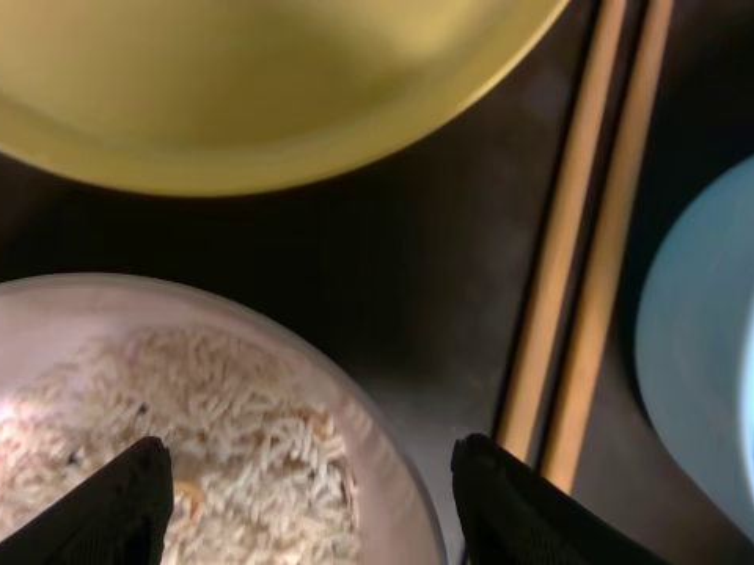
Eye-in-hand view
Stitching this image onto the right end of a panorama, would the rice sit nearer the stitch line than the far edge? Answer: yes
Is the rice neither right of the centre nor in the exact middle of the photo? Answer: yes
